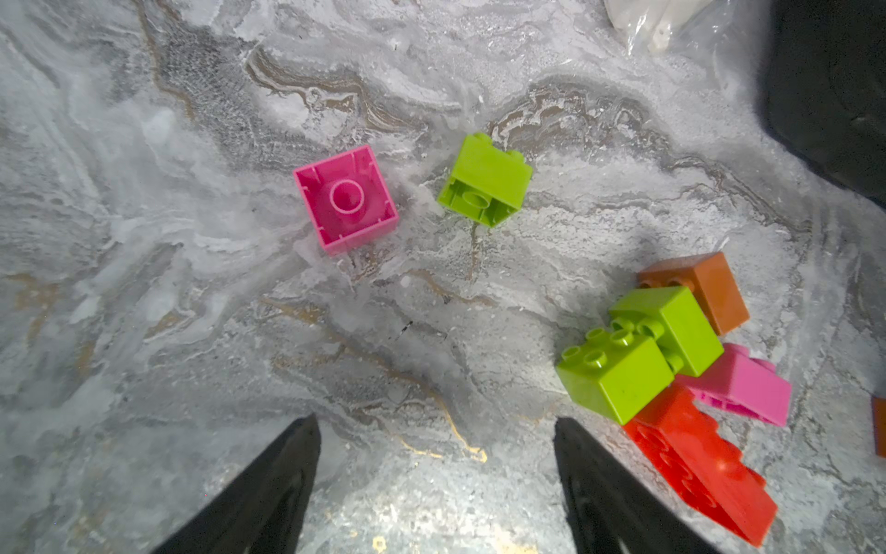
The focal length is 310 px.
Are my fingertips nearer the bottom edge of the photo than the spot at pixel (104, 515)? no
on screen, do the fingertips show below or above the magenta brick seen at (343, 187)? below
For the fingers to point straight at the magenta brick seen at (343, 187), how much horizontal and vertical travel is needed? 3.7cm to the left and 5.7cm up
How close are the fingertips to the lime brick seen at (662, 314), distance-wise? 10.8cm
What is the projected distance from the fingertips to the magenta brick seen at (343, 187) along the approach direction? 6.1cm
